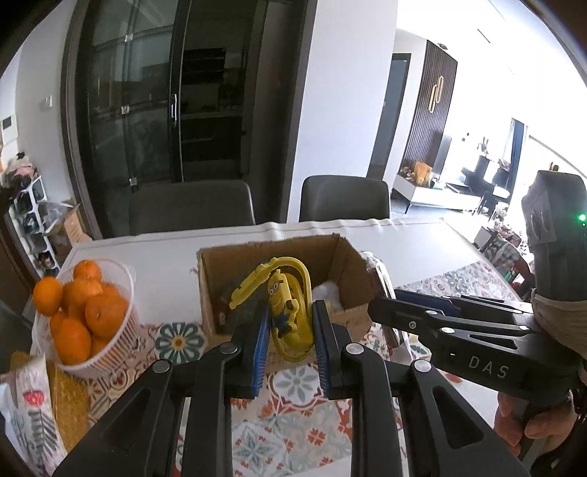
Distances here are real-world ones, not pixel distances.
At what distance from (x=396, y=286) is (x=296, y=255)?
0.30 meters

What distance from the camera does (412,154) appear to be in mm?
2443

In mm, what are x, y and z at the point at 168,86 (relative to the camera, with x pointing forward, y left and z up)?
(911, 708, 949)

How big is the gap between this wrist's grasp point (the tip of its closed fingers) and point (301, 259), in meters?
0.25

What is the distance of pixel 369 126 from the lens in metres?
1.33

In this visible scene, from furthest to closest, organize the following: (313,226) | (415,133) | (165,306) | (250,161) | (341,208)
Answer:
(415,133) → (250,161) → (341,208) → (313,226) → (165,306)

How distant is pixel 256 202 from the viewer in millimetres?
1763

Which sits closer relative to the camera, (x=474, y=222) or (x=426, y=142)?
(x=426, y=142)

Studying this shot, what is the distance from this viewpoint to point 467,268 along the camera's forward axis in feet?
1.97

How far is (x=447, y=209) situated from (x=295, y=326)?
3654mm

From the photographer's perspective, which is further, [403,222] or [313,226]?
[403,222]

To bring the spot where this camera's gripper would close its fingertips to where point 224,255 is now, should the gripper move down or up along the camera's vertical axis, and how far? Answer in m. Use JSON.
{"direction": "up", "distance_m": 0.027}

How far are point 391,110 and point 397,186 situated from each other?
3.627ft

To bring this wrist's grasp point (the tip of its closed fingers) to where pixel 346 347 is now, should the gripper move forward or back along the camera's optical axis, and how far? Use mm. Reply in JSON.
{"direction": "back", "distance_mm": 52}

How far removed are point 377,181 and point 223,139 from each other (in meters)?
2.69

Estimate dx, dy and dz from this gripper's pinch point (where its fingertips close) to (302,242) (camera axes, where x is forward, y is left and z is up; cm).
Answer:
(22.5, -1.9, 4.6)

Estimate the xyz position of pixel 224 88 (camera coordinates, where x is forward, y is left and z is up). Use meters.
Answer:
(2.534, 0.954, 2.310)

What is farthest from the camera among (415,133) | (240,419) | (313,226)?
(415,133)

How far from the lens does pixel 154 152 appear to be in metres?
1.15

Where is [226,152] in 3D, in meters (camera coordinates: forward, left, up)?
(2.916, 0.910, 1.383)

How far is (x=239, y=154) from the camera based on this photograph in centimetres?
149.0

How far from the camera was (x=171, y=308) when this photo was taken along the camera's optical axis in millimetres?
385

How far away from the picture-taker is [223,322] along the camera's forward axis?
1.104 feet

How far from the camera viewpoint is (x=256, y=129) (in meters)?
1.38

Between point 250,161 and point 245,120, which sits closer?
point 245,120

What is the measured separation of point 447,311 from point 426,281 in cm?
48.1

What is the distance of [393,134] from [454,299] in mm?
3120
